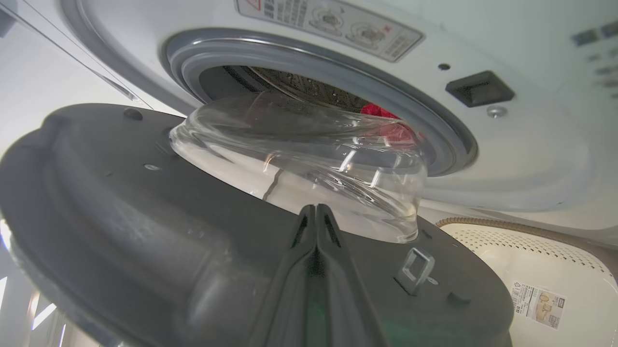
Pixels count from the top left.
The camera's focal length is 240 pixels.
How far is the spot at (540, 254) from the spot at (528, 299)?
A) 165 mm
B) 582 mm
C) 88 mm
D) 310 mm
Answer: C
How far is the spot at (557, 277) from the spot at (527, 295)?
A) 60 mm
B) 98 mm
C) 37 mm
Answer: A
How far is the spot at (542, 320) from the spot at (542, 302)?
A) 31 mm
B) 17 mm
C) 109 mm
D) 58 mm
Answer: A
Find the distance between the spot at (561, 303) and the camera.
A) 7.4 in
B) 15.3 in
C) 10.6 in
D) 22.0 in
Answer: B
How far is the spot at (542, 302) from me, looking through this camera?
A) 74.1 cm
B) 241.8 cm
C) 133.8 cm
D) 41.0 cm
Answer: D
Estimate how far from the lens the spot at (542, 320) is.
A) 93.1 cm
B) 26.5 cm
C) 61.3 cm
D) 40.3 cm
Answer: D
